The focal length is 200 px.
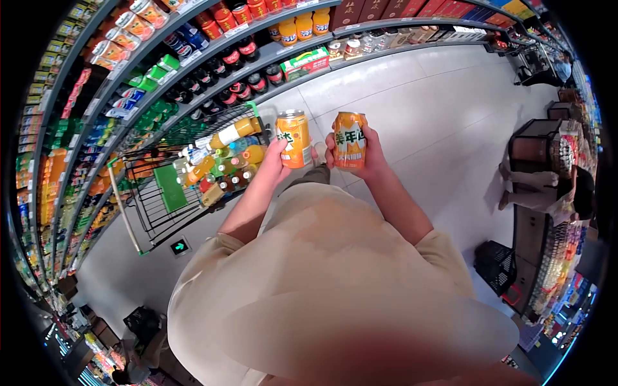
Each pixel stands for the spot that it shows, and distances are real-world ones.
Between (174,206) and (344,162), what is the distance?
1.008 meters

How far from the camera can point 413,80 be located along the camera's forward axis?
58.65 inches

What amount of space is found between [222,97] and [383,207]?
1.215m

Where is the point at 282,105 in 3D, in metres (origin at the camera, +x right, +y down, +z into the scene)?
(-0.226, -0.733, 1.463)

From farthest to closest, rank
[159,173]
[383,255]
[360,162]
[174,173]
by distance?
[174,173], [159,173], [360,162], [383,255]

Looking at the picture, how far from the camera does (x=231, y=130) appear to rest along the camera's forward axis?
2.710 ft

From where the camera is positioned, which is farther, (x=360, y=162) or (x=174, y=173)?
(x=174, y=173)

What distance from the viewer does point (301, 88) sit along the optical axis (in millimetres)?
1453

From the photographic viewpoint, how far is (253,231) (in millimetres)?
453

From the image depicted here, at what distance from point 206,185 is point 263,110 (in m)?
0.816

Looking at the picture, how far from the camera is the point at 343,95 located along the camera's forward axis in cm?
148.6

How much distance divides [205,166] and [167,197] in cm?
29.0

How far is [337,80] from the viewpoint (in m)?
1.469

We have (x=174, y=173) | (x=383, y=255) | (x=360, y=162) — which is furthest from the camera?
(x=174, y=173)

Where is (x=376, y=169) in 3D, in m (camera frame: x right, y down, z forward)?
(0.140, -0.057, 0.396)

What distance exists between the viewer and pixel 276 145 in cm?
35.9

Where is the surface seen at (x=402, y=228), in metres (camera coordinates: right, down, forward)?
(0.202, 0.070, 0.396)

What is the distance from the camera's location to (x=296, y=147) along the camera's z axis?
0.371m

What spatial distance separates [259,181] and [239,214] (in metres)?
0.093

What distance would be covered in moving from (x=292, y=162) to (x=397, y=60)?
1.793 m

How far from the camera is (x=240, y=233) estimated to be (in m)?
0.426

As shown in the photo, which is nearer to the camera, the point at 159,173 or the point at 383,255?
the point at 383,255
